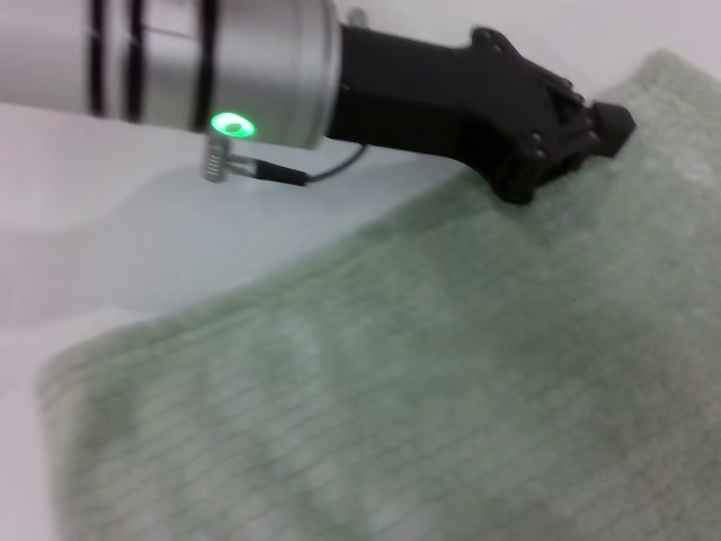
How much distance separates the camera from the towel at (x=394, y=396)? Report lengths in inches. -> 11.0 inches.
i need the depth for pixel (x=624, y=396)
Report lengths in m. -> 0.265 metres.
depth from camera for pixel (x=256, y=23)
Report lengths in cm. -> 24.7 centimetres.
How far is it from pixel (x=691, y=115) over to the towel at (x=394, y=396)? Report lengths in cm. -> 19.6 centimetres.
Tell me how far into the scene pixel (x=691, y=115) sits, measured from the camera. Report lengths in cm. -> 32.8 centimetres.
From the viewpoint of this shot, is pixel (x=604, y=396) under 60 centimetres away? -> Yes.
